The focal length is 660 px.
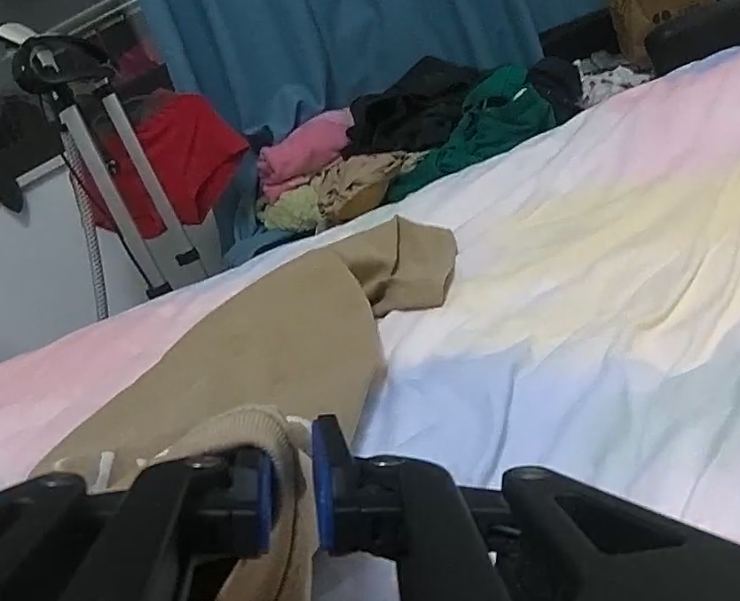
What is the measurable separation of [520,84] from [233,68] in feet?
2.31

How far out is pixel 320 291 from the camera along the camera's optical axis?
480 millimetres

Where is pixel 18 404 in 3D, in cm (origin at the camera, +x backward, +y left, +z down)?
(-57.7, 34.3, 10.6)

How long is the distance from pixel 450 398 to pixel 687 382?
13.4 centimetres

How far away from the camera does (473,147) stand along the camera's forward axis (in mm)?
1291

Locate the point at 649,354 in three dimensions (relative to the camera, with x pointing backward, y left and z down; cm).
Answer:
(-33.4, -15.2, 3.0)

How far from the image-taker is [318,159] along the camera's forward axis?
145.9 centimetres

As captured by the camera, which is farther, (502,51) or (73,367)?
(502,51)

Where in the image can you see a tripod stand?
(107,151)

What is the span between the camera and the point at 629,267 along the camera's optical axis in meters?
0.42

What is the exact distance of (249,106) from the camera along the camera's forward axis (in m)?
1.57

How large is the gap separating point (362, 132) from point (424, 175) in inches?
8.43

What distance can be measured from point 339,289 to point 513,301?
126 millimetres

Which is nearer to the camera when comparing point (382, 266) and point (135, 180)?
point (382, 266)

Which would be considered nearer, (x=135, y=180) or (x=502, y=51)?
(x=135, y=180)

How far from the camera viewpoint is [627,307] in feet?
1.25

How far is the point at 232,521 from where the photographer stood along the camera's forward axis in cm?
8.8

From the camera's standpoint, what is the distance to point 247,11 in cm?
151.6
